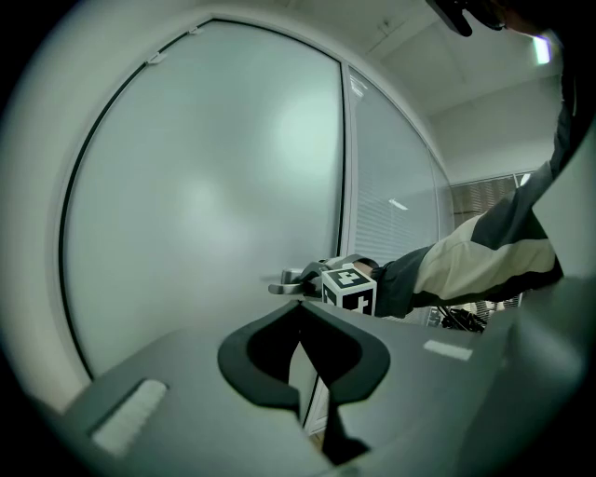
pixel (241, 306) depth: 329mm
dist pixel (241, 306) to pixel (271, 268): 129mm
camera depth of pixel (236, 299): 324mm
pixel (260, 122) z-depth: 352mm
pixel (271, 268) distance from viewpoint: 366mm
